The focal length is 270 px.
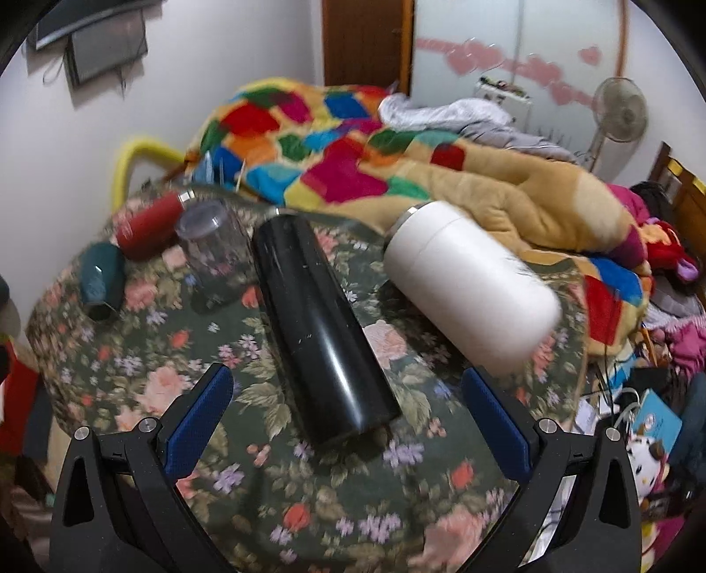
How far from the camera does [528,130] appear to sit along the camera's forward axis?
51.54 inches

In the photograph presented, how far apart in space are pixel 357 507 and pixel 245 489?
0.085 metres

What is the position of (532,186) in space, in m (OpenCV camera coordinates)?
(0.381, -0.214, 0.425)

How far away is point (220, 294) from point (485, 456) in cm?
27.9

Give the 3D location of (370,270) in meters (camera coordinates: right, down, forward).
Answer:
(0.026, -0.021, 0.271)

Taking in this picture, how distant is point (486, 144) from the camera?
0.525 meters

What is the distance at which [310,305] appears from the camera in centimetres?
18.0

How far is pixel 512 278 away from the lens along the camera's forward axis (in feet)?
0.513

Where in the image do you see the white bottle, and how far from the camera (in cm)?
[472, 282], 16.7 cm

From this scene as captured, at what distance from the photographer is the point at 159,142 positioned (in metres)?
1.039

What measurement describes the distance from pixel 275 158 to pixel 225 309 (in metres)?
0.490

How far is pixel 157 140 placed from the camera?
102.4cm

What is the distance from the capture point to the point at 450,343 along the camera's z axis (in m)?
0.222

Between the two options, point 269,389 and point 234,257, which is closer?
point 269,389

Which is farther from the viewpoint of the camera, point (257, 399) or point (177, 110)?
point (177, 110)

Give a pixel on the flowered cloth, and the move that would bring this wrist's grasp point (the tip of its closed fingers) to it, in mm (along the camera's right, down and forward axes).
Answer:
(308, 506), offset (-27, 120, 23)

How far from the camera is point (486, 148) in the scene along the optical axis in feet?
1.669

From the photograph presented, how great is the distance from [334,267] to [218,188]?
39.8 centimetres

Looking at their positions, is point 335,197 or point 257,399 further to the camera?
point 335,197
